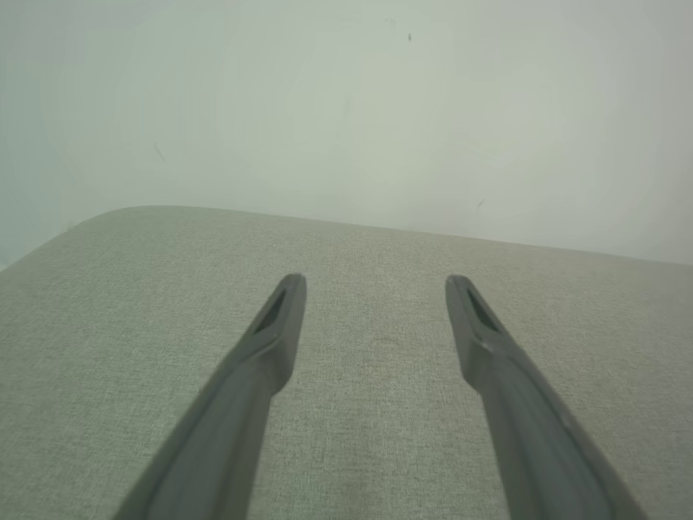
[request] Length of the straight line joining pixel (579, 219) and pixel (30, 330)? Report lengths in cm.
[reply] 78.8
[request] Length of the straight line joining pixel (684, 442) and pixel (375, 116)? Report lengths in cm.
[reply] 53.0
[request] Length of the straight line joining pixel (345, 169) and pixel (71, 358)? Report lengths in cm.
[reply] 46.8
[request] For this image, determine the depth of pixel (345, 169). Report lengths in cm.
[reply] 60.8
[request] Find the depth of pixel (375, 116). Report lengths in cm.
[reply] 56.7
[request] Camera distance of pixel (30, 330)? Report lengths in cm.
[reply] 26.1
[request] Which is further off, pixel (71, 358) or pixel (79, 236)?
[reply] pixel (79, 236)
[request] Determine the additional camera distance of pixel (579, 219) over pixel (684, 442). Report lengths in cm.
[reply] 42.6
